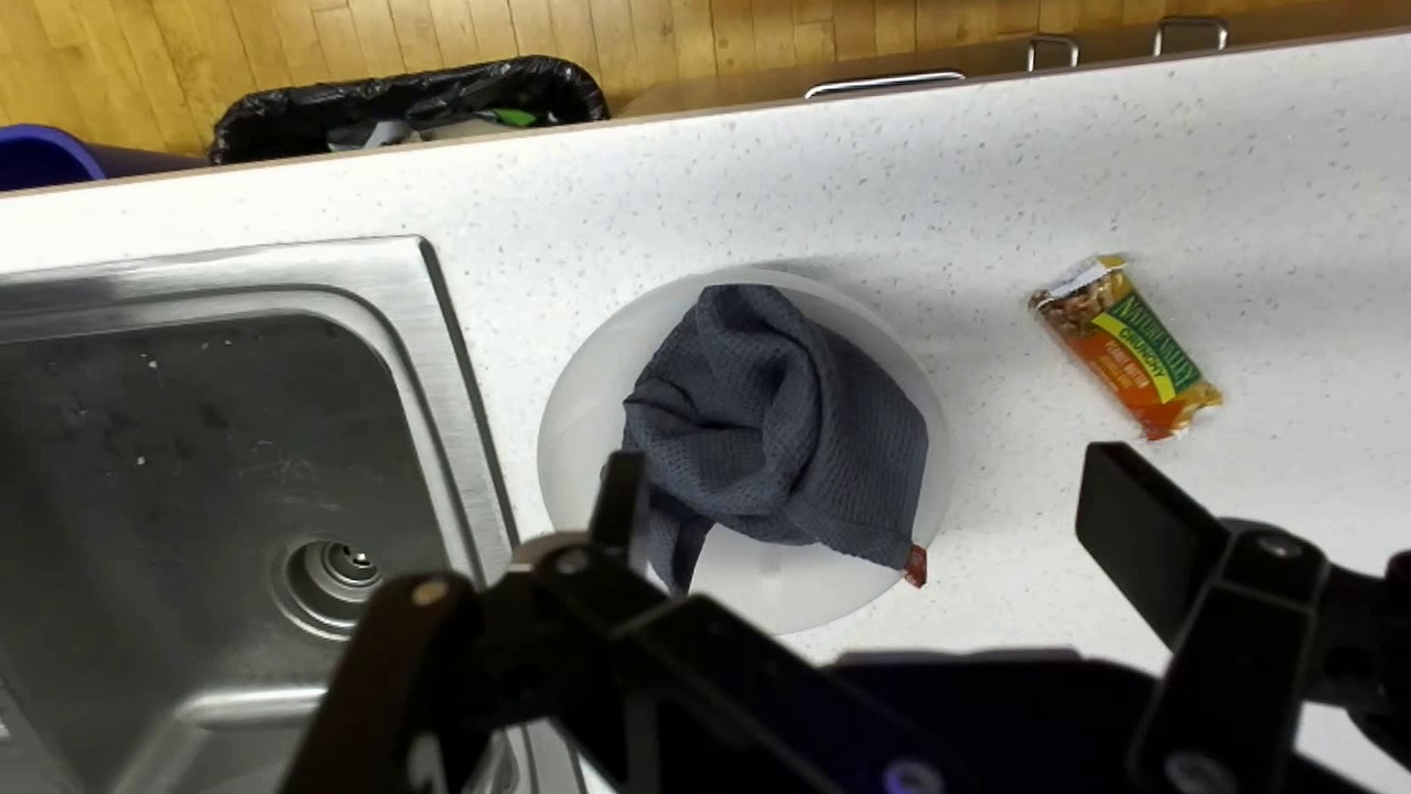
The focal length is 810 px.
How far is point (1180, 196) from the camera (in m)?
0.407
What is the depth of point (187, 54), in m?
1.328
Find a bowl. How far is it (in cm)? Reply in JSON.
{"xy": [761, 586], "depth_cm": 47.7}
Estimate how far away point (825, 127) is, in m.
0.401
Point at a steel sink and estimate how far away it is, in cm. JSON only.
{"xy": [222, 441], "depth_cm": 59.6}
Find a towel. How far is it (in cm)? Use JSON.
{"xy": [794, 430], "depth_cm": 37.0}
